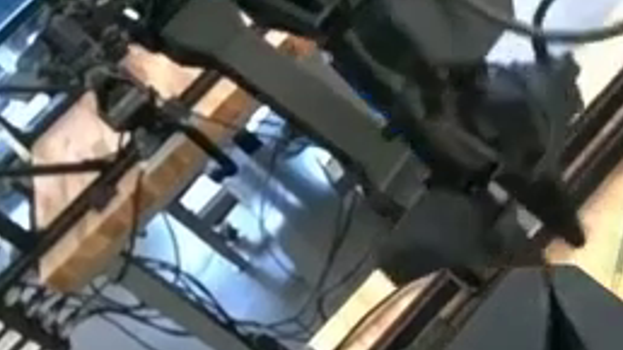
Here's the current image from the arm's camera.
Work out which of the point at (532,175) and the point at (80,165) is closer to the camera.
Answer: the point at (532,175)
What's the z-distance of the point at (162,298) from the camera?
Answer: 174 cm
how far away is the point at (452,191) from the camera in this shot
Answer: 44 cm
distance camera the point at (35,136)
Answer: 268 cm
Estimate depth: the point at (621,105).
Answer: 74 cm
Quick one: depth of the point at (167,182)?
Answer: 165 cm
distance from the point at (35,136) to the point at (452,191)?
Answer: 242 cm
